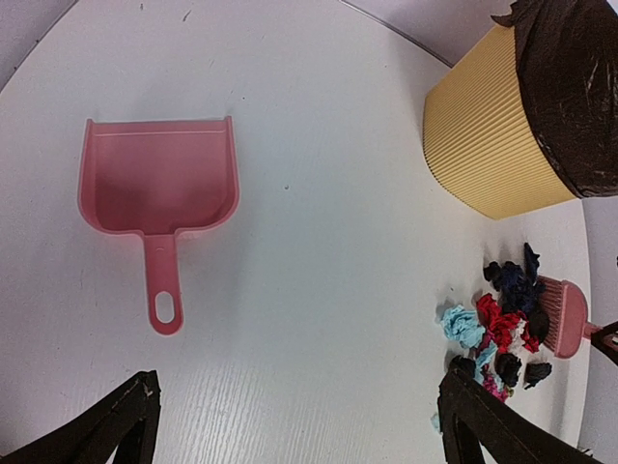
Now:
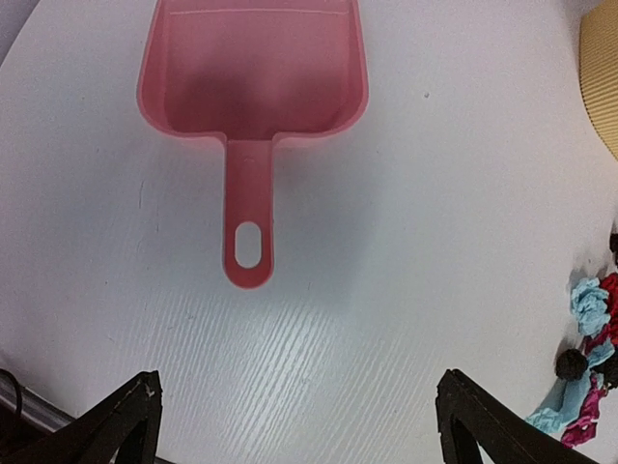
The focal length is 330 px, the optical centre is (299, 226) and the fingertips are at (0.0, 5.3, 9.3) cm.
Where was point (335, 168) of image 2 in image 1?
[221, 250]
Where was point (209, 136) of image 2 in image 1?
[130, 233]
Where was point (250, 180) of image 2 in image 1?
[162, 262]
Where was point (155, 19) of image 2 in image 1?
[86, 141]
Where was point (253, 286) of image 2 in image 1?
[171, 333]
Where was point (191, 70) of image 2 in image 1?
[113, 181]
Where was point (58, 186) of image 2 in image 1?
[16, 274]
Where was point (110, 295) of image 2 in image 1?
[62, 358]
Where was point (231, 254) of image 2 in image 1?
[153, 314]
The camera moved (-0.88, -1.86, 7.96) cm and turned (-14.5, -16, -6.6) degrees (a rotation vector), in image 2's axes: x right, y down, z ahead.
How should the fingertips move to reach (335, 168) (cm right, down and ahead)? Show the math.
Same point in image 1: (221, 250)
Lens distortion: too large to triangulate
Estimated depth ≈ 20.9 cm
Right of the camera = (x - centre x) · depth / focal length = (335 - 299) · 20.9 / 330 = 2.3 cm
Down from the camera = (y - centre y) · depth / focal length = (168 - 226) · 20.9 / 330 = -3.7 cm
From the fingertips = (right, down, depth) - fingertips = (2.3, -3.7, 20.9) - (0.0, 5.3, 9.3) = (2.3, -9.0, 11.6) cm
Would the fingertips close on that exact spot? no
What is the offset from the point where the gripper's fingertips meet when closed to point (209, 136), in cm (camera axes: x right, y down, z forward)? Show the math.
Same point in image 1: (130, 233)
Lens distortion: too large to triangulate
Estimated depth ≈ 16.7 cm
Right of the camera ≈ -4.8 cm
Down from the camera ≈ -4.8 cm
From the fingertips = (right, down, depth) - fingertips = (-4.8, -4.8, 16.7) - (0.0, 5.3, 9.3) = (-4.8, -10.1, 7.4) cm
Would the fingertips close on that exact spot? no
